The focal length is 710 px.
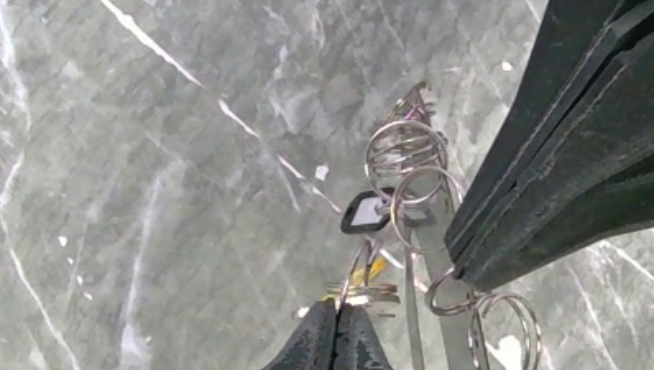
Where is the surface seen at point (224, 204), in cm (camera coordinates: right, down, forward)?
(-4.9, 1.0, 34.9)

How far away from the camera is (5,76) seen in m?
0.368

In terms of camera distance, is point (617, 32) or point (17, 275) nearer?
point (617, 32)

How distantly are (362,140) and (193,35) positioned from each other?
103 millimetres

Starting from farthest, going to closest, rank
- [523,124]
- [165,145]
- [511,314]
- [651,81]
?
[165,145] → [511,314] → [523,124] → [651,81]

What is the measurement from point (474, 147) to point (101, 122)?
0.610 ft

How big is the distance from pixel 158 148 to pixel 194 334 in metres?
0.093

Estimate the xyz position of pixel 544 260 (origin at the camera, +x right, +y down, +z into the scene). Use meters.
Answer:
(0.044, 0.015, 0.140)

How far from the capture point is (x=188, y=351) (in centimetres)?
33.1

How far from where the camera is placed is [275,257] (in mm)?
342

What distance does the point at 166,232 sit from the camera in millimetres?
346

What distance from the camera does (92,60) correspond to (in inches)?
14.57

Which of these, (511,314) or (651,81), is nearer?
(651,81)

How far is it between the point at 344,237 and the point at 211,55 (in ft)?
0.381

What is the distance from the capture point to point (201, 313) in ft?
1.100

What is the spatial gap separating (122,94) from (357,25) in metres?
0.124

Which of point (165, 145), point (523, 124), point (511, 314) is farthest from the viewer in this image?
point (165, 145)

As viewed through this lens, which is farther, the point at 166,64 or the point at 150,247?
the point at 166,64

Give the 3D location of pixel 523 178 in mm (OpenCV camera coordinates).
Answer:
(35, -1, 125)

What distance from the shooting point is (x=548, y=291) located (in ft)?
1.102

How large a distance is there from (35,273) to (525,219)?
0.914 feet

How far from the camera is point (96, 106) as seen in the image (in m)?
0.364

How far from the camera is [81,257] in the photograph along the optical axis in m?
0.343
